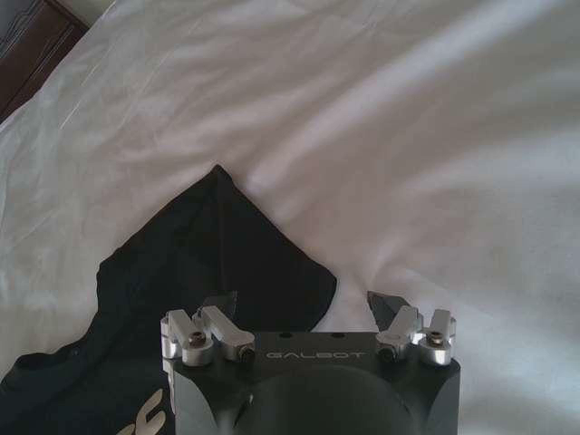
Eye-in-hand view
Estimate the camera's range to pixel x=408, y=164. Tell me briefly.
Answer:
The camera sees pixel x=408, y=164 at a depth of 26.0 cm.
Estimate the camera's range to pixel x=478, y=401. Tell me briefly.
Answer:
The camera sees pixel x=478, y=401 at a depth of 17.9 cm.
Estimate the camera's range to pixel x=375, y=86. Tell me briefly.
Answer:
The camera sees pixel x=375, y=86 at a depth of 31.5 cm.
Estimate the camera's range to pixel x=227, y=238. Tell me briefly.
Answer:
The camera sees pixel x=227, y=238 at a depth of 33.7 cm.
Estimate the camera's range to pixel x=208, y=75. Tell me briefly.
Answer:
The camera sees pixel x=208, y=75 at a depth of 49.0 cm.
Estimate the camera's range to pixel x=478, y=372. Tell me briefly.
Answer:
The camera sees pixel x=478, y=372 at a depth of 18.3 cm.
